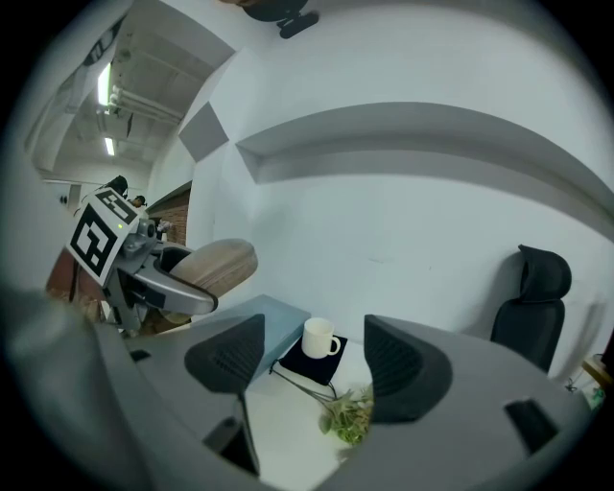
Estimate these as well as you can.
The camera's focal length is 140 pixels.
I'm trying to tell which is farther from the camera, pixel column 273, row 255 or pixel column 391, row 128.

Pixel column 273, row 255 is further away.

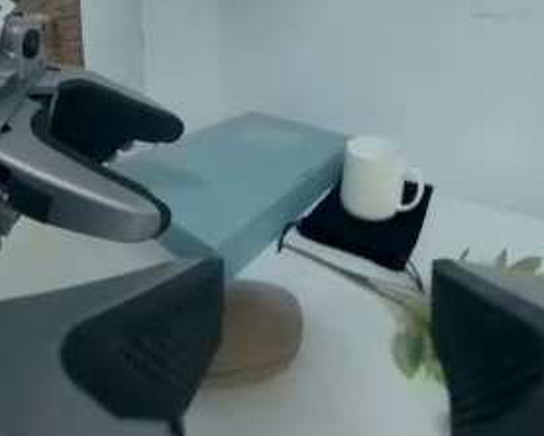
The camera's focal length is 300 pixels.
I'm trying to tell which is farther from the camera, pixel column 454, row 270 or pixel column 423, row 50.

Pixel column 423, row 50 is further away.

